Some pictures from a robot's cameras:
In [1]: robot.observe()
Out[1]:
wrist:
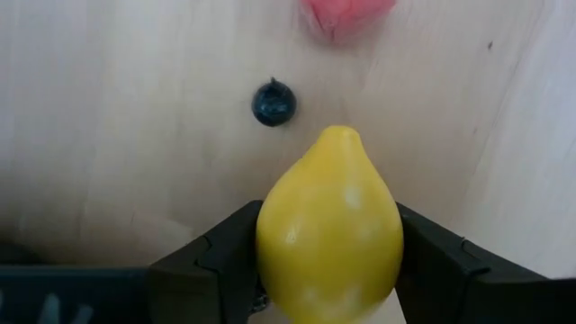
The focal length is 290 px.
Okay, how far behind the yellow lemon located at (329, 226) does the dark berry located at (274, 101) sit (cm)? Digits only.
2.2
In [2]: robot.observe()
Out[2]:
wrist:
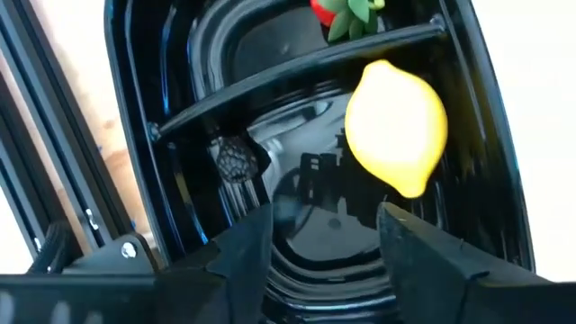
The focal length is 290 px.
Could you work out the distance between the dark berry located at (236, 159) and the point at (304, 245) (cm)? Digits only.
6.5
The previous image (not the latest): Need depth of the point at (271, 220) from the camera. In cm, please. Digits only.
8.2
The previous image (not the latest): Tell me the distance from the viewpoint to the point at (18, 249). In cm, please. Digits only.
11.6
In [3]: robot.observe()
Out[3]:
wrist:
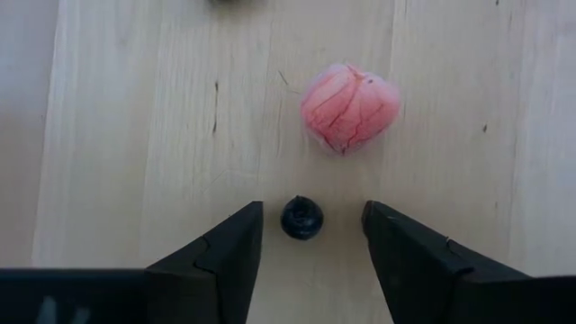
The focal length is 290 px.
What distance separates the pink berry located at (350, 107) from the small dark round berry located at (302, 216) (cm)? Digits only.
4.2
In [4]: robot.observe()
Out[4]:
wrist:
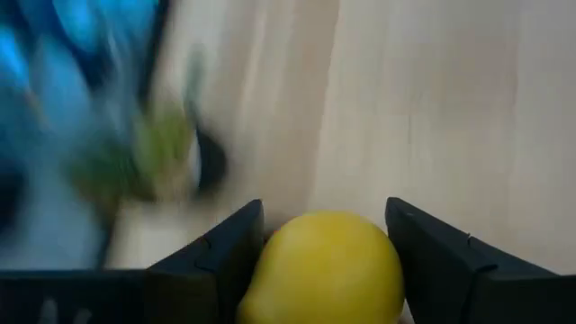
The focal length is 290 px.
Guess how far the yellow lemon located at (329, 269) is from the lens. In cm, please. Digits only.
7.3
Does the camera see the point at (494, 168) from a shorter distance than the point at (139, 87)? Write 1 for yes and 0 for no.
1
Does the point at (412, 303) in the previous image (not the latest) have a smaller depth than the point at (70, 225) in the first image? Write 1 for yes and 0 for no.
1
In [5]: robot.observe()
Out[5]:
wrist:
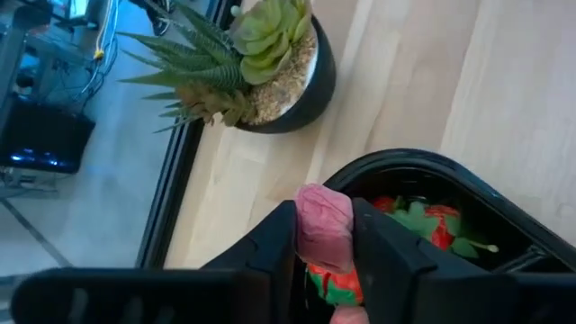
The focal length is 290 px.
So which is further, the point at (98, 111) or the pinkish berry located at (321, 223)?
point at (98, 111)
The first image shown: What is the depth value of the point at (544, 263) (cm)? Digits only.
10.9
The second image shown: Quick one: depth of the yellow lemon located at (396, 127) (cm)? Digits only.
11.7
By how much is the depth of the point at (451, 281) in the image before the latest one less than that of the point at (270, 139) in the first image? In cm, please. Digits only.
4.5
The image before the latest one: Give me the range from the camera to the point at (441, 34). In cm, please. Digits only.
23.6
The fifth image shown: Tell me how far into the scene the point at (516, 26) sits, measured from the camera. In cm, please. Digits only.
19.0
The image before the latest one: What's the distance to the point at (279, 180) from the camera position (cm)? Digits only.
27.3
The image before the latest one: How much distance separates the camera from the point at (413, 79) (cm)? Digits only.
23.9
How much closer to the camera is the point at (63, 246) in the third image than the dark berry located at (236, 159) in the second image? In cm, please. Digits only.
4.6
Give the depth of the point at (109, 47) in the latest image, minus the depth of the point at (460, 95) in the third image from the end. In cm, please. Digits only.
227.2
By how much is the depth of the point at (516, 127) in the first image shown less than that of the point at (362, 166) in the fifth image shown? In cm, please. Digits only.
8.1
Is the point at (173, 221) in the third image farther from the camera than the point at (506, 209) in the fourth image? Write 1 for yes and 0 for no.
0
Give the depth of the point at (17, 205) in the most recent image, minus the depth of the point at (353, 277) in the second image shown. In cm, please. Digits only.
262.7
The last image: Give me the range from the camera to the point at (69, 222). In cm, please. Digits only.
225.3
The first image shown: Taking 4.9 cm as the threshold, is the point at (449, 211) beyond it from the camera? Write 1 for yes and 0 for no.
1
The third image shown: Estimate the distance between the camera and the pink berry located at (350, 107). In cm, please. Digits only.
8.8
